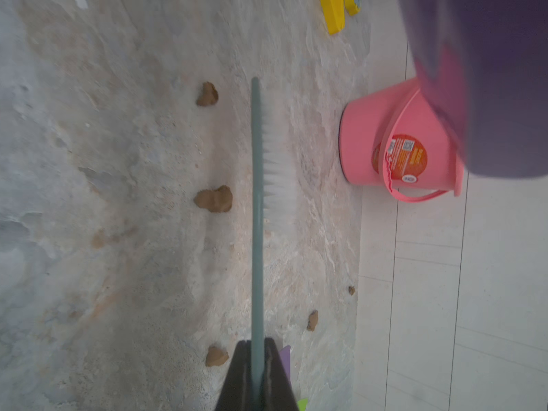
Could you check which is nearer to the camera, pixel <308, 266> or pixel <500, 378>?
Answer:
pixel <308, 266>
is the camera less than 38 cm away from pixel <480, 316>
(yes/no)
Answer:
no
What's the distance from my viewpoint to pixel <519, 221> in cm? Number only.
Answer:
46.8
